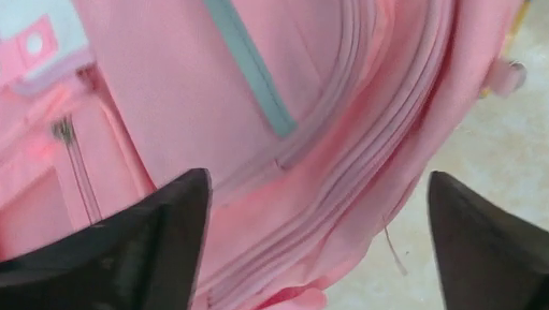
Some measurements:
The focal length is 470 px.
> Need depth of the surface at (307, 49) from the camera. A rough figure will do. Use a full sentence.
From the viewpoint of this photo, the surface at (307, 49) is 18 centimeters away.
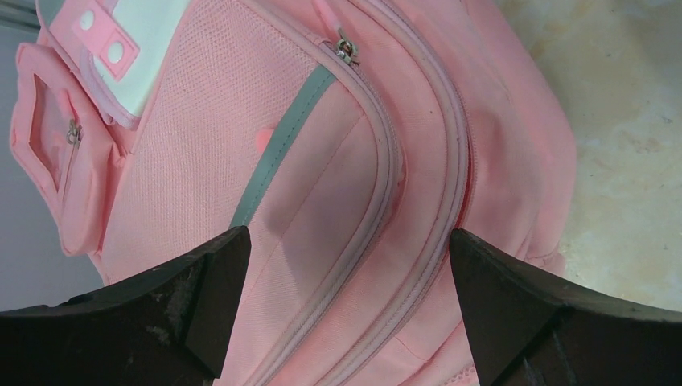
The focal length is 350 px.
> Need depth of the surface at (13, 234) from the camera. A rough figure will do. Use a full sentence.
From the viewpoint of this photo, the surface at (13, 234) is 40 centimeters away.
